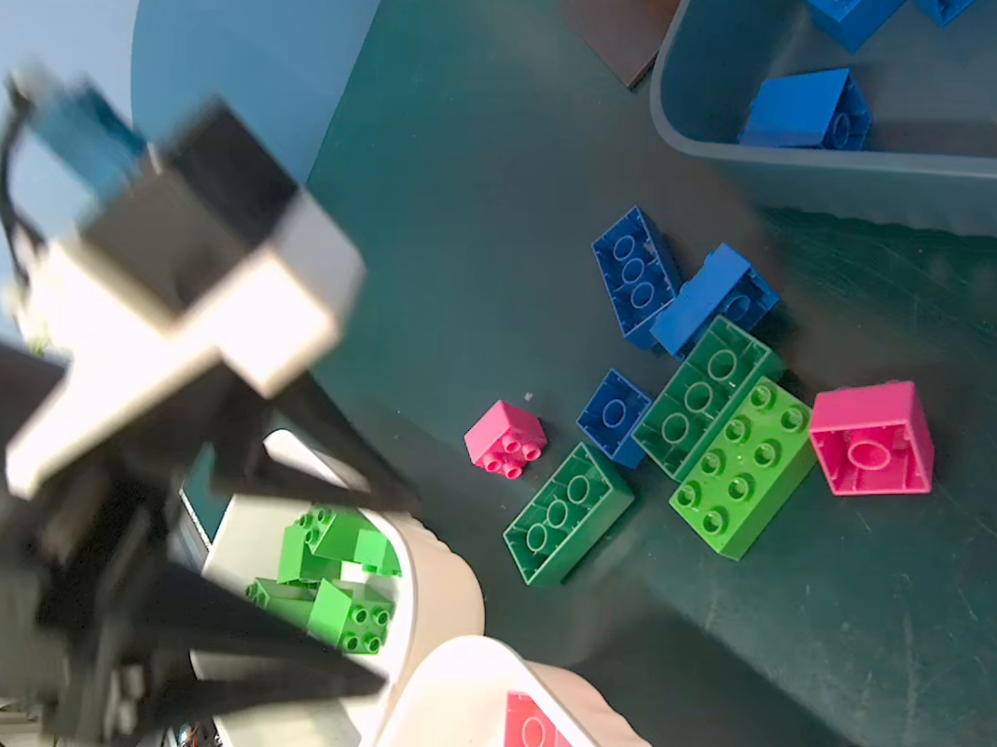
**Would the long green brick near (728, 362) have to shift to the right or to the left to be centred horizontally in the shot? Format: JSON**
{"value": "left"}

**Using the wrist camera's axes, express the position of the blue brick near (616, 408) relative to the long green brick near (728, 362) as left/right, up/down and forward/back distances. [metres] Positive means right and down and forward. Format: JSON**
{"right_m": -0.04, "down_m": 0.02, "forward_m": 0.03}

